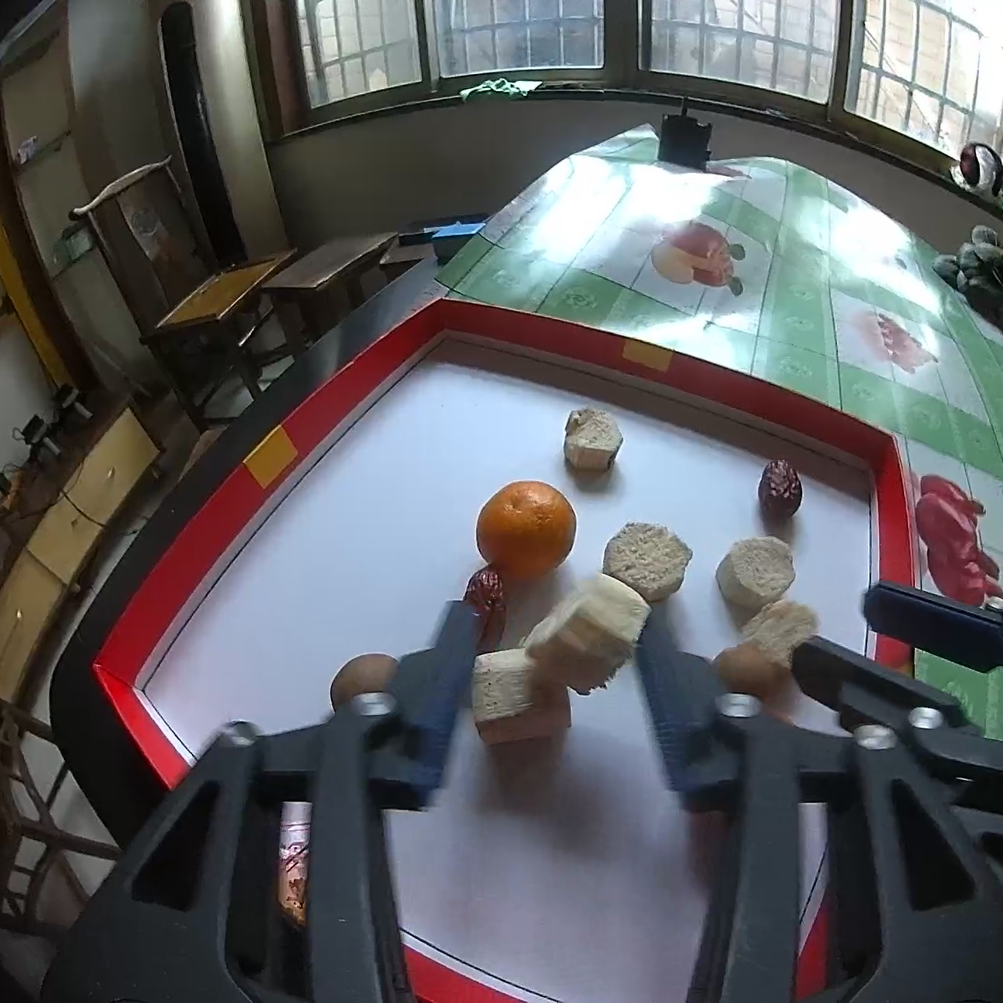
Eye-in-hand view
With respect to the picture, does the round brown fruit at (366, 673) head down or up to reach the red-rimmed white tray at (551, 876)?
down
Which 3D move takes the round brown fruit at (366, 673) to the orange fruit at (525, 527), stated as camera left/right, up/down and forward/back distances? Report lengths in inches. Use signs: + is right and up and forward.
(+1.8, +1.7, +1.0)
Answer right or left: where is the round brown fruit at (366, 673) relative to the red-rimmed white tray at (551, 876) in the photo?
left
